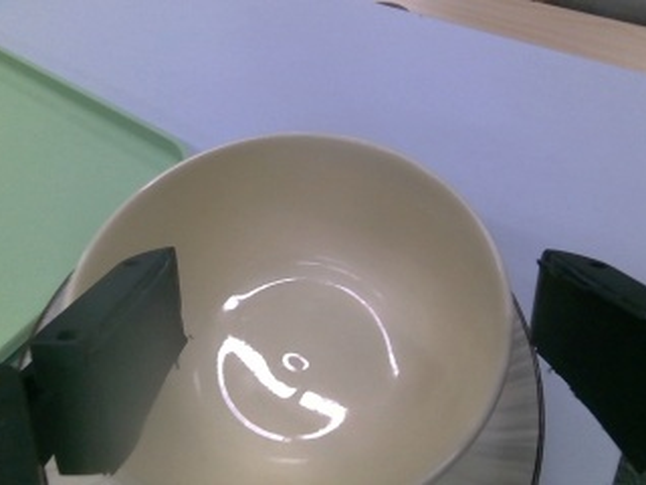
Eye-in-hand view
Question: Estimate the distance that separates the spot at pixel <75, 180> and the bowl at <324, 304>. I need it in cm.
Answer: 17

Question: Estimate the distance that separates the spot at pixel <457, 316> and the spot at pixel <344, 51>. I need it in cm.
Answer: 23

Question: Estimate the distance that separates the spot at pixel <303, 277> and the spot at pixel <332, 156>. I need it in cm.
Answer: 5

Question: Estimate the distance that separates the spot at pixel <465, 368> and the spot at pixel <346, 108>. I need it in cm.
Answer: 19

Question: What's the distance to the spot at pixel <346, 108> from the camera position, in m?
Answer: 0.27

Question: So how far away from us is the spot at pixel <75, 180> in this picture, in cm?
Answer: 24

